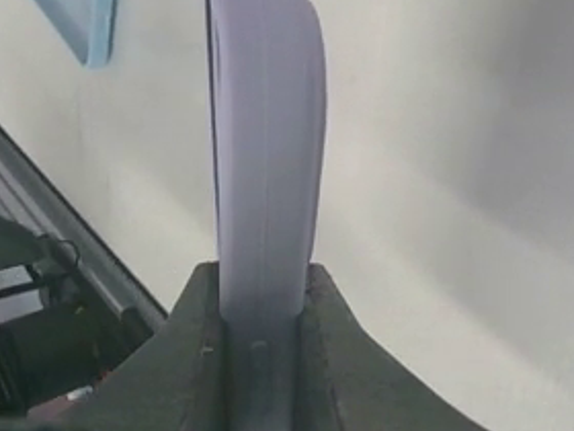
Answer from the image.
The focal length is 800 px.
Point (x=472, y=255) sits 26.6 centimeters from the camera.
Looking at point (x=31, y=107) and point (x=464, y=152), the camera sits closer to point (x=464, y=152).
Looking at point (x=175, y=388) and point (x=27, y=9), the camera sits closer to point (x=175, y=388).
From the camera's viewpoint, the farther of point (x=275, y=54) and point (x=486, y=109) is point (x=486, y=109).
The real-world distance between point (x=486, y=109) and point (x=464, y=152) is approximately 1.8 centimeters.
